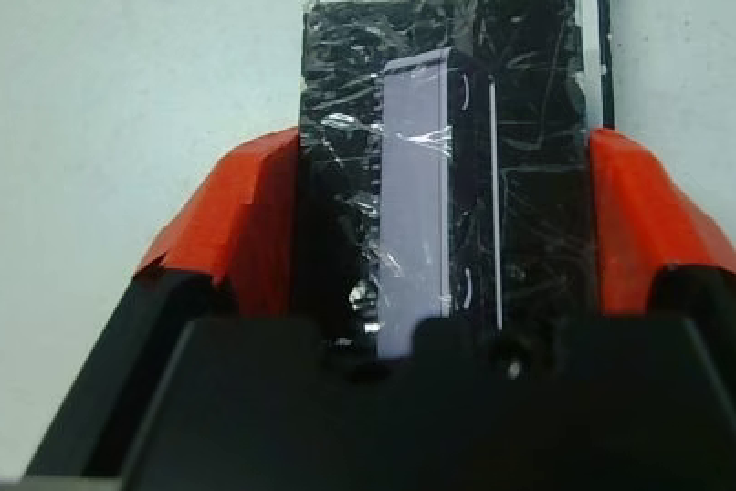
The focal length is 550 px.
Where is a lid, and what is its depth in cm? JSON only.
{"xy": [446, 167], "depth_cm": 10.7}
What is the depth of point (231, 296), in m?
0.081
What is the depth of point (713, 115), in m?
0.152
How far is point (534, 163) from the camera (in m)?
0.108
